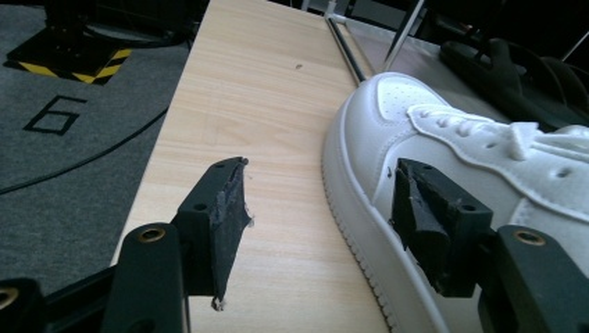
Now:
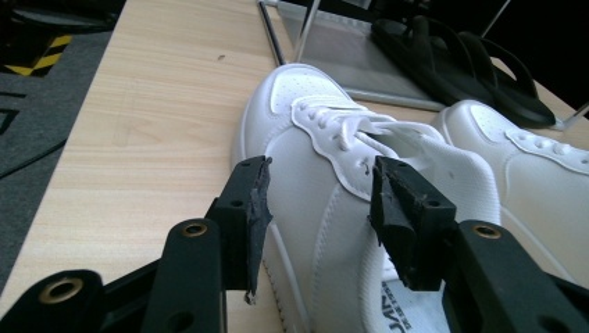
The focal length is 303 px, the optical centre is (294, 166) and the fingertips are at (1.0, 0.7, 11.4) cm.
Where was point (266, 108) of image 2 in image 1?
[374, 115]
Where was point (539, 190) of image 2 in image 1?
out of view
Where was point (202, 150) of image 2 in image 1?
[291, 157]
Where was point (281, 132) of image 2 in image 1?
[401, 140]
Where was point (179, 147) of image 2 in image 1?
[268, 152]
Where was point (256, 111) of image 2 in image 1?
[361, 117]
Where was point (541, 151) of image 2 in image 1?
out of view
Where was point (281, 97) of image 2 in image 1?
[389, 104]
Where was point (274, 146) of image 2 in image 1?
[394, 155]
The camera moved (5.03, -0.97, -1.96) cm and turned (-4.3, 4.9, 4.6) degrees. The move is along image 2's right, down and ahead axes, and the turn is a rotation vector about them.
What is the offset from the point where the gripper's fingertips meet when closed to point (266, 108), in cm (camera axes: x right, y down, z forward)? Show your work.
Same point in image 1: (374, 115)
Lens distortion: small
Without the rotation = (374, 115) rotated by (4.3, -4.9, -4.6) degrees = (343, 87)
Parallax in x = 343 - 266 = 77 px
Pixels from centre = 343 - 294 = 49 px
Depth = (focal length * move right - pixels from centre * move ahead) / parallax = (303 * 5.03 - 49 * (-1.96)) / 77 = (1524.09 - (-96.04)) / 77 = 1620.13 / 77 = 21.0 cm
Right of the camera = (x - centre x) * depth / focal length = (266 - 294) * 21.0 / 303 = -1.9 cm
Down from the camera = (y - centre y) * depth / focal length = (108 - 166) * 21.0 / 303 = -4.0 cm
Offset = (right, down, depth) - fingertips = (-1.9, -4.0, 21.0) - (1.0, 0.7, 11.4) = (-2.9, -4.7, 9.6) cm
Between the fingers? no
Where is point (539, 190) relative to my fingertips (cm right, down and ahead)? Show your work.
Same point in image 1: out of view, so can't triangulate
Depth by eye: about 23.4 cm
Right of the camera: about 19.2 cm
Down from the camera: about 1.9 cm
Offset = (right, down, depth) - fingertips = (19.2, 1.9, 23.4) - (1.0, 0.7, 11.4) = (18.2, 1.2, 12.0) cm
Between the fingers? no
